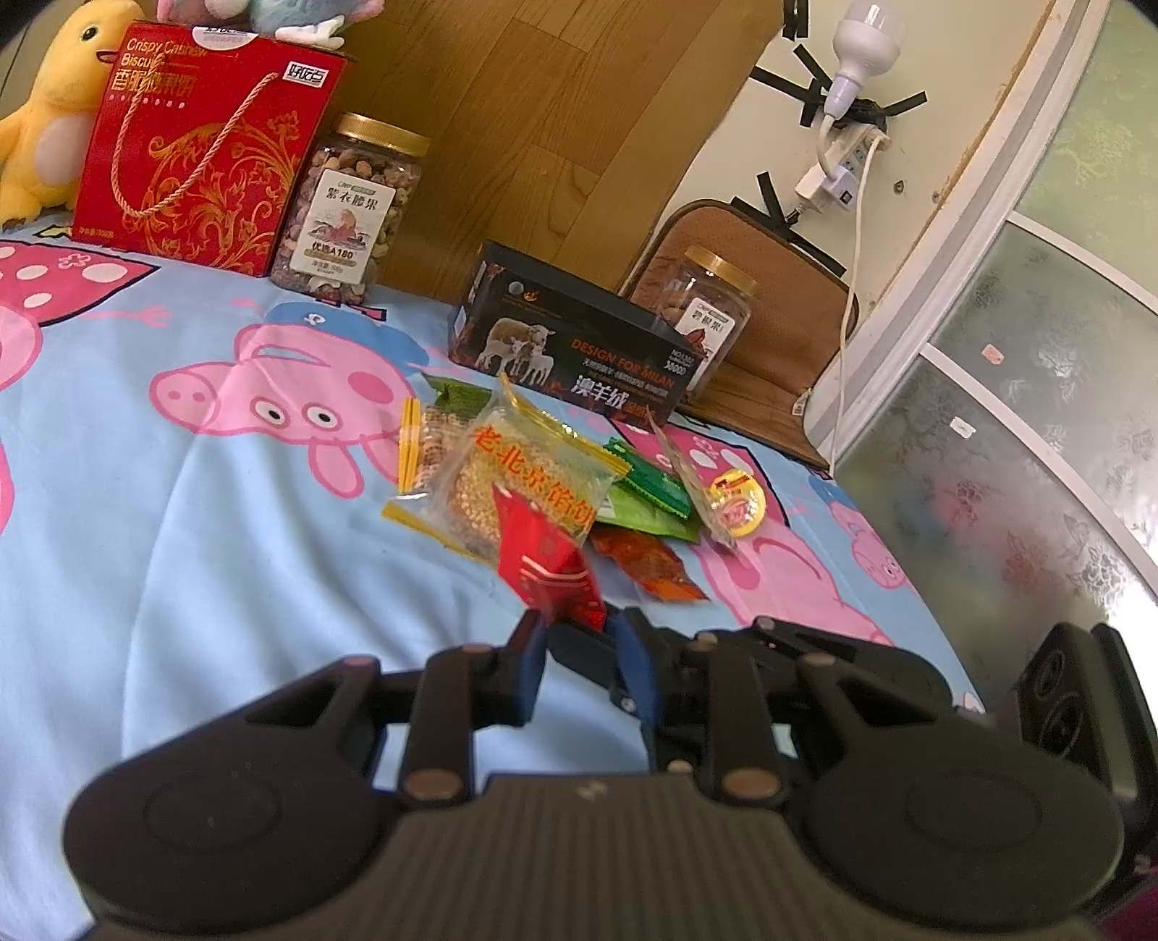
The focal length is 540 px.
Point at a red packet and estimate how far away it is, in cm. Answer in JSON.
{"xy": [547, 561], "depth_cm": 15.7}
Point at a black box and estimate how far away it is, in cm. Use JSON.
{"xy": [579, 347], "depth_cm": 43.4}
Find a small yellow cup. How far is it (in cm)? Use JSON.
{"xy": [737, 502], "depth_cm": 40.9}
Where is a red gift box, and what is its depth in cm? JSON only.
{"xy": [195, 145], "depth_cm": 26.7}
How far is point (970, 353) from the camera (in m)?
0.639
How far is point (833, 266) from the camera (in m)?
0.698
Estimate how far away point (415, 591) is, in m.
0.223
